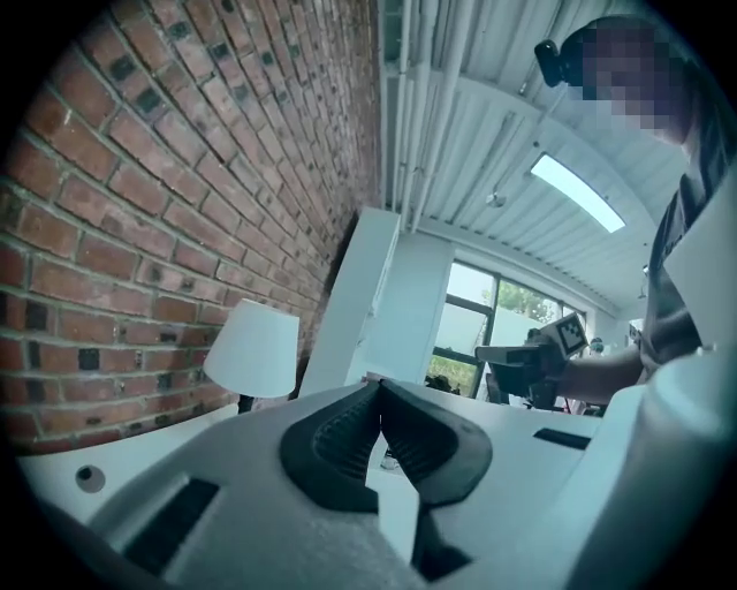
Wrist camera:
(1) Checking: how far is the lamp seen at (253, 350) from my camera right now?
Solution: About 0.29 m.
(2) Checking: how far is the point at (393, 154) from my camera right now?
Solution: About 1.29 m.
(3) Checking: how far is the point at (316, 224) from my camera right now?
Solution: About 0.74 m.
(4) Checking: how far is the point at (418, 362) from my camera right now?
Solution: About 2.12 m.
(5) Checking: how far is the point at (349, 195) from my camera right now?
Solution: About 0.98 m.
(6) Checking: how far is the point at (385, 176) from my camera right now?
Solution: About 1.56 m.
